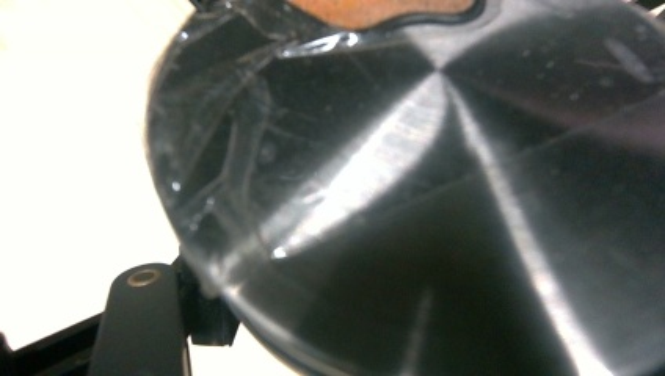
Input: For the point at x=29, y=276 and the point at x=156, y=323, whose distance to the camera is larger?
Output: point at x=29, y=276
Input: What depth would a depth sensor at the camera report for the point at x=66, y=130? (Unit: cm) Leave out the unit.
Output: 33.2
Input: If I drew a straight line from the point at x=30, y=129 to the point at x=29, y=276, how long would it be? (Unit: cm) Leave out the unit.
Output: 14.3
